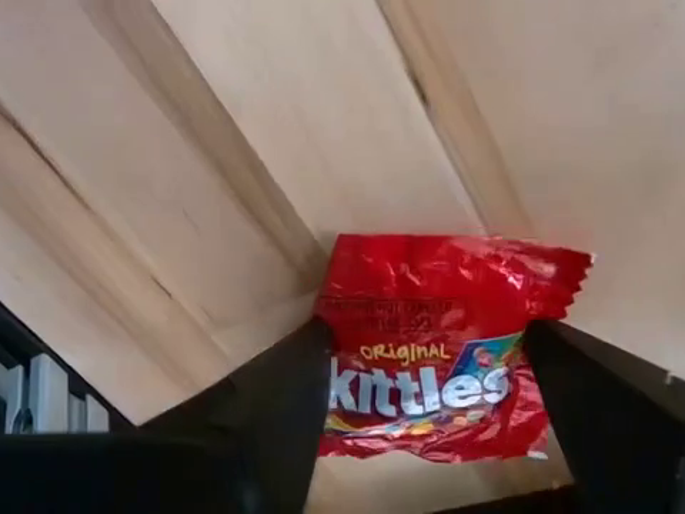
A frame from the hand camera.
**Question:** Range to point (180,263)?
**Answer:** 11.4 cm

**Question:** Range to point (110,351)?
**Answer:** 13.6 cm

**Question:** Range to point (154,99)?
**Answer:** 9.5 cm

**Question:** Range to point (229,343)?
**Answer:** 12.4 cm

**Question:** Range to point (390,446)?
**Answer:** 10.8 cm

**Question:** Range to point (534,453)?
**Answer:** 10.9 cm

